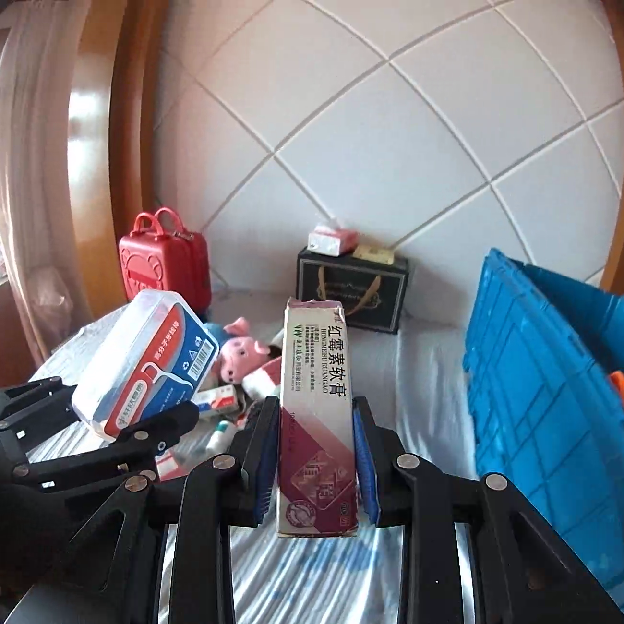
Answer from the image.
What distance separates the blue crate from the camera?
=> The blue crate sits about 187 mm away.
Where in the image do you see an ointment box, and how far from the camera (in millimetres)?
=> (315, 417), 99 mm
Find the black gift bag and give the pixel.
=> (353, 293)
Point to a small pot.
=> I don't see the small pot anywhere in the frame.
